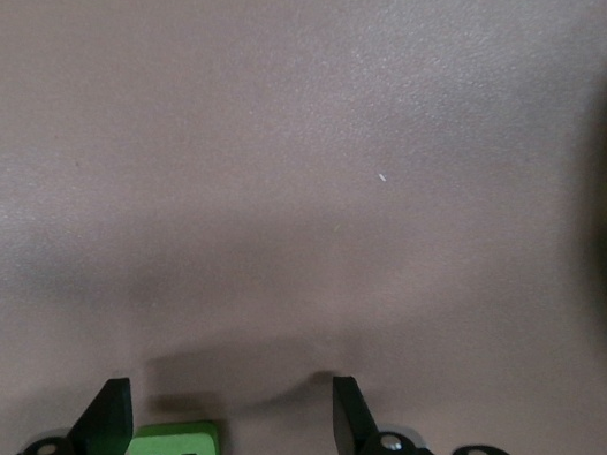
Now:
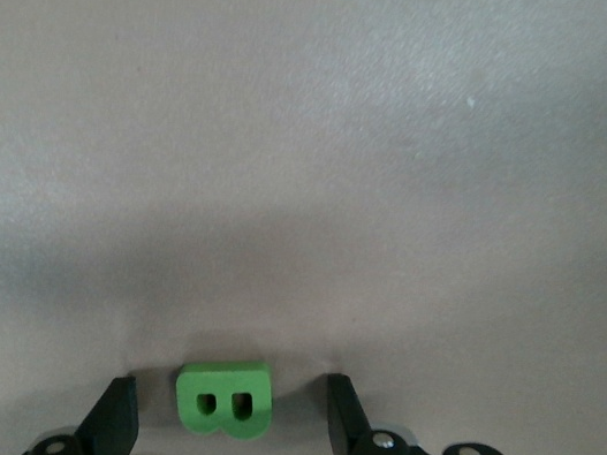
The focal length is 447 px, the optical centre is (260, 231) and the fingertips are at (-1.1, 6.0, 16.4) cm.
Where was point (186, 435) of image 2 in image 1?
out of view
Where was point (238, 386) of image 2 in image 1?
[185, 448]
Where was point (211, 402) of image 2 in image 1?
out of view
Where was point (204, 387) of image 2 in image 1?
[154, 450]
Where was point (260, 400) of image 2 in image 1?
out of view
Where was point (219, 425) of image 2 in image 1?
out of view
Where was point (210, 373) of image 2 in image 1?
[159, 438]
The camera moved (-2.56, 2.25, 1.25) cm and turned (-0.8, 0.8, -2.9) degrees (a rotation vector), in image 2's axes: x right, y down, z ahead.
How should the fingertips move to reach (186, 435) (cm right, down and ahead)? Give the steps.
In image 1: out of view, so can't triangulate
Depth ~ 15.7 cm
Right of the camera = (x - centre x) * depth / focal length = (186 - 260) * 15.7 / 447 = -2.6 cm
Down from the camera = (y - centre y) * depth / focal length = (435 - 231) * 15.7 / 447 = 7.2 cm
From the fingertips = (right, down, depth) - fingertips = (-2.6, 7.2, 15.7) - (-1.1, 6.0, 16.4) = (-1.5, 1.2, -0.7) cm
Would the fingertips close on that exact spot? maybe
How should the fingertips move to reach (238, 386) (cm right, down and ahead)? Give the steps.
In image 1: (185, 448)
Lens distortion: small
Corrected for the turn = (185, 448) rotated by (0.8, -0.8, 2.9) degrees = (168, 437)
Parallax in x = 168 - 238 = -70 px
Pixels from centre = 168 - 260 = -92 px
Depth = (focal length * move right - pixels from centre * move ahead) / parallax = (447 * (-2.56) - (-92) * 1.25) / (-70) = (-1144.32 - (-115)) / (-70) = -1029.32 / (-70) = 14.7 cm
Right of the camera = (x - centre x) * depth / focal length = (238 - 260) * 14.7 / 447 = -0.7 cm
Down from the camera = (y - centre y) * depth / focal length = (386 - 231) * 14.7 / 447 = 5.1 cm
From the fingertips = (right, down, depth) - fingertips = (-0.7, 5.1, 14.7) - (-1.1, 6.0, 16.4) = (0.4, -0.9, -1.7) cm
Would the fingertips close on that exact spot? maybe
